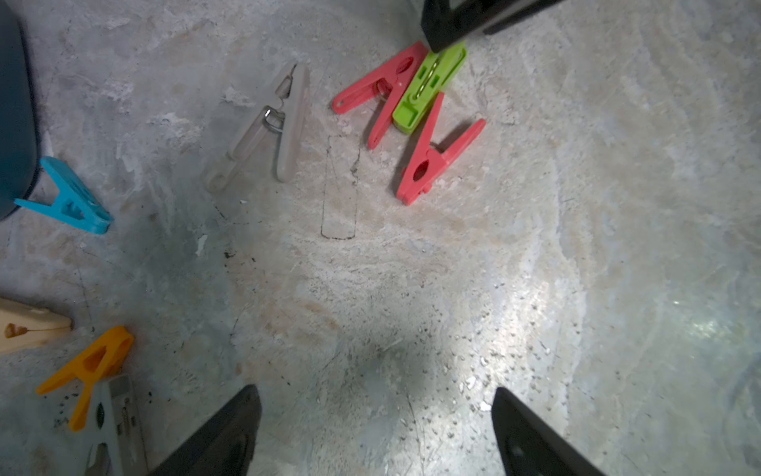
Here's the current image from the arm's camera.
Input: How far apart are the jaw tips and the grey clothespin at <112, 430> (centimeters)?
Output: ~14.1 cm
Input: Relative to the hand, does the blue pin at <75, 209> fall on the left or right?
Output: left
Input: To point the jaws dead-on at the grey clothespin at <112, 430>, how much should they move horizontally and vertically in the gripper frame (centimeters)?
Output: left by 13.1 cm / down by 5.0 cm
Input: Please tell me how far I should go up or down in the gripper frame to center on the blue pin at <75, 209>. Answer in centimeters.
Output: up by 3.7 cm
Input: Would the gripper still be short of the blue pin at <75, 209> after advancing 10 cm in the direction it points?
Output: no
